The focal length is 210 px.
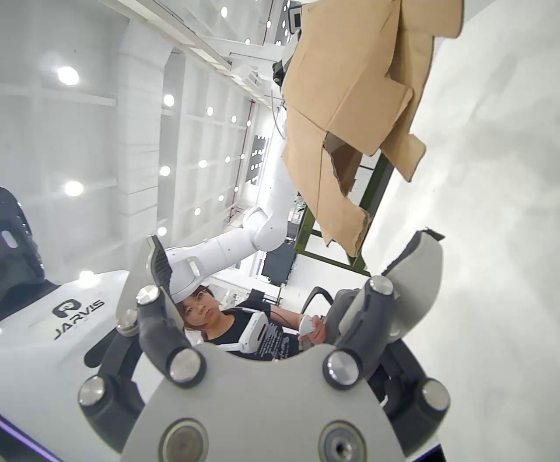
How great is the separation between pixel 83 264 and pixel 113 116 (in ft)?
9.355

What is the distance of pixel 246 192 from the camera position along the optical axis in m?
7.431

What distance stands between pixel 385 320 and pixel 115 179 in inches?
202.43

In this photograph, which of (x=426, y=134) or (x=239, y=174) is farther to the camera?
(x=239, y=174)

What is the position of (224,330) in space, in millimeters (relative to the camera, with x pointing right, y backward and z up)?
(-176, -804, -413)

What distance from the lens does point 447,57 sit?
1.335 ft

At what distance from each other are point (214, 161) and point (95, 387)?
661.8 centimetres

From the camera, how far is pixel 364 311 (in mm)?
72

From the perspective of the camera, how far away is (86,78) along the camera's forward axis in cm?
314.0

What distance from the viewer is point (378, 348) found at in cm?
6.4

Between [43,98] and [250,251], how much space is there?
4324 mm

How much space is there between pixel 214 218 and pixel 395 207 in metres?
6.664

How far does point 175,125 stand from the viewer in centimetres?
465.2

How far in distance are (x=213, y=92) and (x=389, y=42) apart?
21.083 ft

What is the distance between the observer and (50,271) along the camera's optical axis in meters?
3.412

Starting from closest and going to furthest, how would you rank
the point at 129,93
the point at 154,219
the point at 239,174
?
the point at 129,93, the point at 154,219, the point at 239,174

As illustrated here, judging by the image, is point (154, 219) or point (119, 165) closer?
point (119, 165)

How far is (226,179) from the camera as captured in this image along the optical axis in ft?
22.838

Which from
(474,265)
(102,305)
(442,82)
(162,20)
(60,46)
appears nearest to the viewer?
(474,265)

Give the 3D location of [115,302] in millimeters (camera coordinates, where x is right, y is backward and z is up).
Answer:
(-237, -317, -122)

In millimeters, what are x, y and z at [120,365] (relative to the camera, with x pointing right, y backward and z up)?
(-51, -69, -49)

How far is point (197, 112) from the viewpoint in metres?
5.122

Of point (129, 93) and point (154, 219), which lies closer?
point (129, 93)
